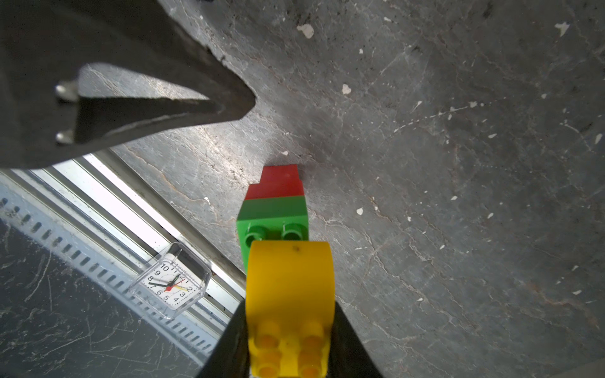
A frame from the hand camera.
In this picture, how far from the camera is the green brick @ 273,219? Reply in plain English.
In camera coordinates, the green brick @ 273,219 has a depth of 94 mm.
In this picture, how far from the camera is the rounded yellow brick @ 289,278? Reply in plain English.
In camera coordinates, the rounded yellow brick @ 289,278 has a depth of 78 mm.
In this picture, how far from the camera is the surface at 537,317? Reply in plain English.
In camera coordinates, the surface at 537,317 has a depth of 299 mm.
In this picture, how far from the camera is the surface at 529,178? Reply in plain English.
In camera coordinates, the surface at 529,178 has a depth of 213 mm.
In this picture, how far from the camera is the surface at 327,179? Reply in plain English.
In camera coordinates, the surface at 327,179 has a depth of 207 mm.
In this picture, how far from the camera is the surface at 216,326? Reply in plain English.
In camera coordinates, the surface at 216,326 has a depth of 285 mm.
